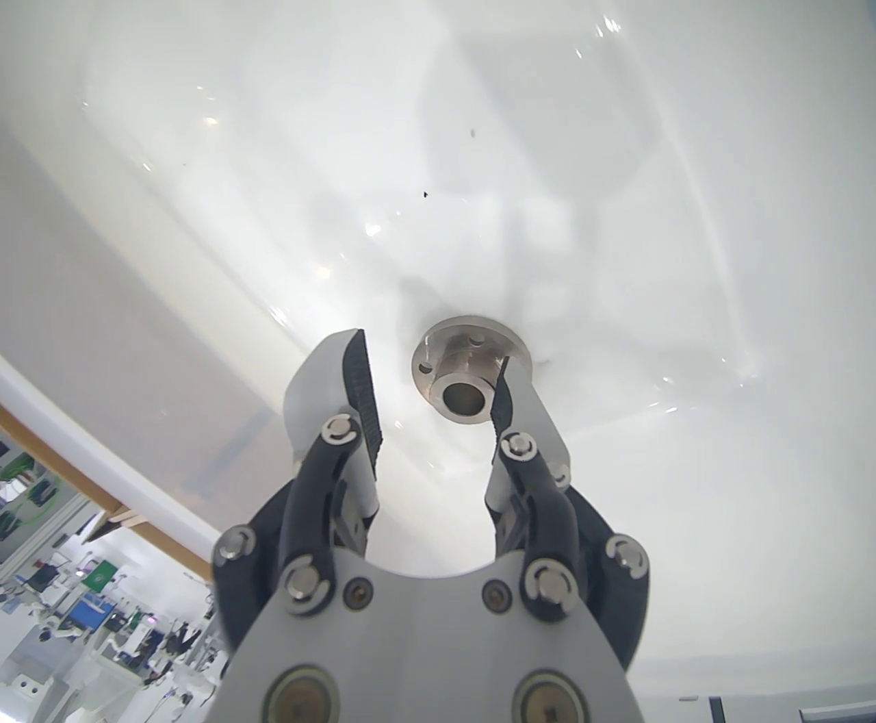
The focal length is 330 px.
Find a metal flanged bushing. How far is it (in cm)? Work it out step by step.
Location: (457, 360)
Opposite edges: (429, 403), (505, 327)
Apparent span = sqrt((505 - 429)^2 + (403 - 327)^2) = 107 px
Actual span: about 4.5 cm
Distance = focal length * actual span / apparent span = 330 * 4.5 / 107 = 13.9 cm
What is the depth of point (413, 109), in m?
0.105
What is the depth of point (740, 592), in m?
0.200
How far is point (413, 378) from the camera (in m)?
0.158
